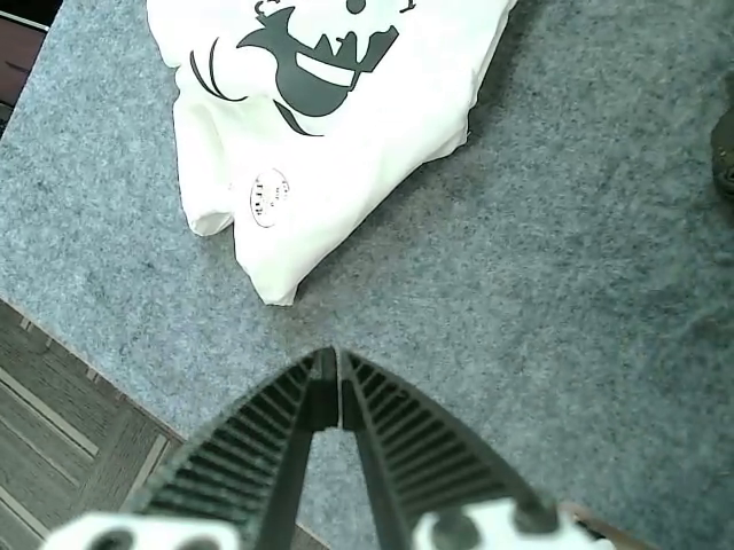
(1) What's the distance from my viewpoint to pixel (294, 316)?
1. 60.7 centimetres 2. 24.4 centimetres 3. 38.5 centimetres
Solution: 2
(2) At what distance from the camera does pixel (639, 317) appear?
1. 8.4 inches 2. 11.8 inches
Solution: 1
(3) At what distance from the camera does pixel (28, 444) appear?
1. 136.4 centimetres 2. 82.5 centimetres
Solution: 2
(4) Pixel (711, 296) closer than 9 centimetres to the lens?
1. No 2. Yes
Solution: 1
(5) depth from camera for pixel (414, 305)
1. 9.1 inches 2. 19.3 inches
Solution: 1
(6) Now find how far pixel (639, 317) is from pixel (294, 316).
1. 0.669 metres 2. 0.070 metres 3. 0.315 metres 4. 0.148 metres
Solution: 4
